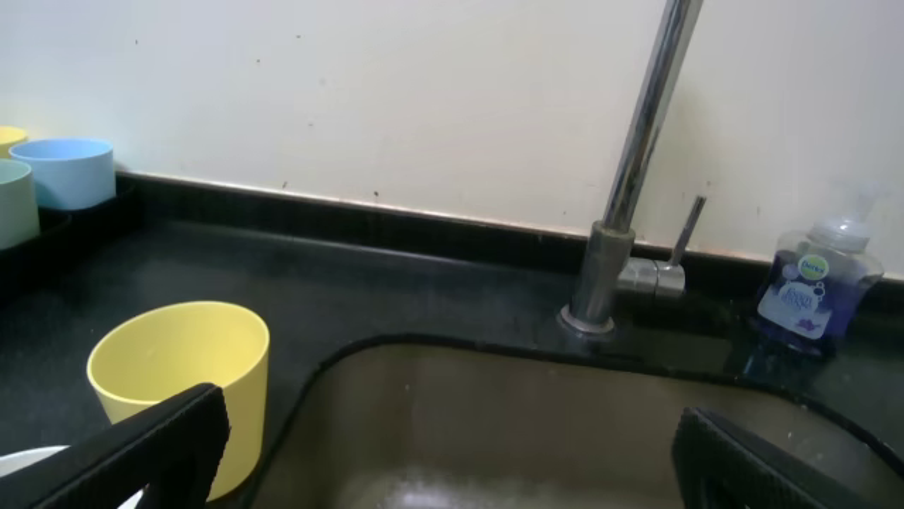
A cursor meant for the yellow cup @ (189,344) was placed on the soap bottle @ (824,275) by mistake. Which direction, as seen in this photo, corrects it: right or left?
left

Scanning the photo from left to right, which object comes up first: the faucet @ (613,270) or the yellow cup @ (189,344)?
the yellow cup

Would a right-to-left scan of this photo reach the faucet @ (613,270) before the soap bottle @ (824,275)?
no

